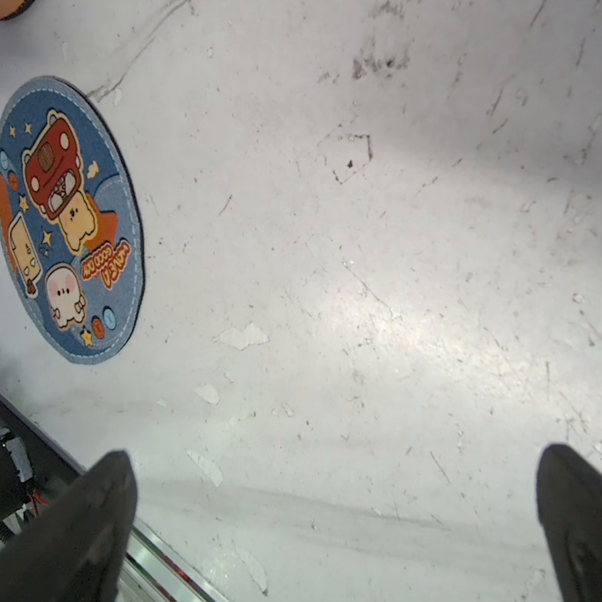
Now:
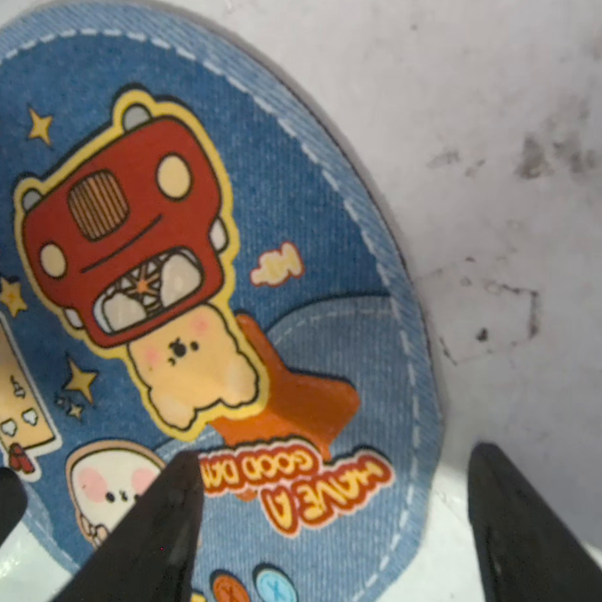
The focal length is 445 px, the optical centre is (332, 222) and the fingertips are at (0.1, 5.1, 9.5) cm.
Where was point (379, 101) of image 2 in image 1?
[295, 55]
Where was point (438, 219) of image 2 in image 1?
[324, 108]
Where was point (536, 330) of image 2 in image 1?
[371, 155]
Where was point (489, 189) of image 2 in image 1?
[342, 88]
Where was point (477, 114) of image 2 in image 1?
[333, 53]
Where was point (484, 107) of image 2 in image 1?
[335, 49]
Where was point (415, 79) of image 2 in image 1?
[307, 41]
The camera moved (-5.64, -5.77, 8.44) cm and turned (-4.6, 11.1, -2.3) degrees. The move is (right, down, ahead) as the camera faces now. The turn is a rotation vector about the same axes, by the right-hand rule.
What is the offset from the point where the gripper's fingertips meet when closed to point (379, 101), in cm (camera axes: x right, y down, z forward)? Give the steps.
Same point in image 1: (295, 55)
Lens distortion: small
Corrected for the turn = (295, 55) rotated by (4.6, -11.1, 2.3) degrees = (211, 3)
Shift in x = 211 - 379 = -168 px
Pixels from centre = 211 - 332 = -121 px
Depth = (focal length * move right - pixels from centre * move ahead) / shift = (445 * (-5.64) - (-121) * 8.44) / (-168) = (-2509.8 - (-1021.24)) / (-168) = -1488.56 / (-168) = 8.9 cm
Right of the camera ~ 1.0 cm
Down from the camera ~ -2.2 cm
Offset = (right, down, depth) - fingertips = (1.0, -2.2, 8.9) - (0.1, 5.1, 9.5) = (0.9, -7.3, -0.6) cm
Between the fingers? no
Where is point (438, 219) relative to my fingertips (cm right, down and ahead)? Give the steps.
Same point in image 1: (324, 108)
Lens distortion: small
Corrected for the turn = (324, 108) rotated by (4.6, -11.1, 2.3) degrees = (241, 64)
Shift in x = 241 - 438 = -197 px
Pixels from centre = 241 - 332 = -91 px
Depth = (focal length * move right - pixels from centre * move ahead) / shift = (445 * (-5.64) - (-91) * 8.44) / (-197) = (-2509.8 - (-768.04)) / (-197) = -1741.76 / (-197) = 8.8 cm
Right of the camera = (x - centre x) * depth / focal length = (438 - 332) * 8.8 / 445 = 2.1 cm
Down from the camera = (y - centre y) * depth / focal length = (219 - 222) * 8.8 / 445 = -0.1 cm
Offset = (right, down, depth) - fingertips = (2.1, -0.1, 8.8) - (0.1, 5.1, 9.5) = (2.0, -5.2, -0.7) cm
Between the fingers? no
